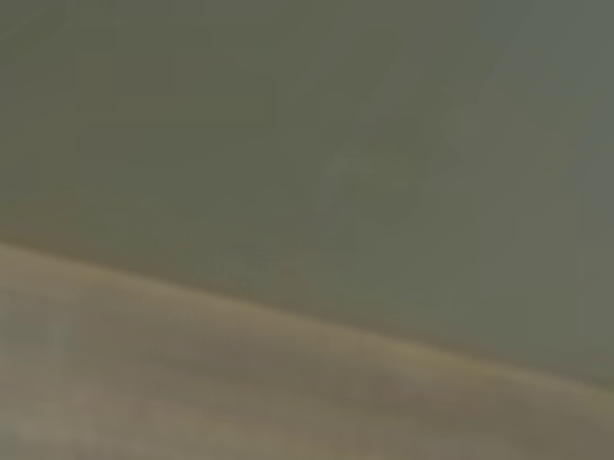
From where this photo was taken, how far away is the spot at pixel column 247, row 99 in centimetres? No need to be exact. around 59 centimetres
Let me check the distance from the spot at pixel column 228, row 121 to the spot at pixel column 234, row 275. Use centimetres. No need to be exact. around 10 centimetres
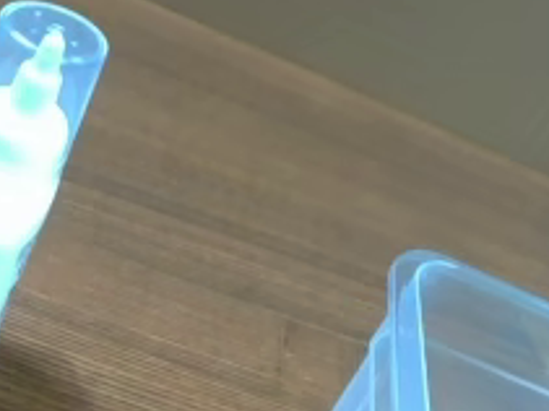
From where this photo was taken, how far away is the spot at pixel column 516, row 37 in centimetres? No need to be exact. around 60 centimetres
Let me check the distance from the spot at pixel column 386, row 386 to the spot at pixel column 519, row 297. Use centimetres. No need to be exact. around 7 centimetres
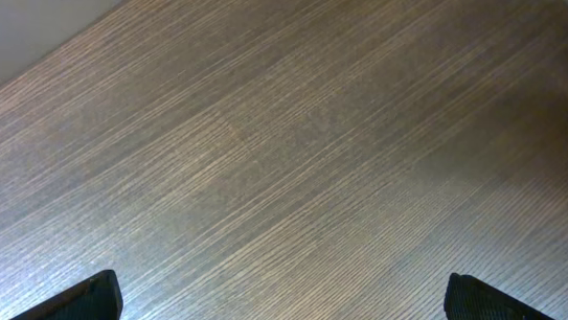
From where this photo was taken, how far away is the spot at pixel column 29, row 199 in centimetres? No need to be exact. around 29 centimetres
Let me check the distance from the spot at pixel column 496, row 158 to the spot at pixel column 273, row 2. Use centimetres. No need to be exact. around 24 centimetres
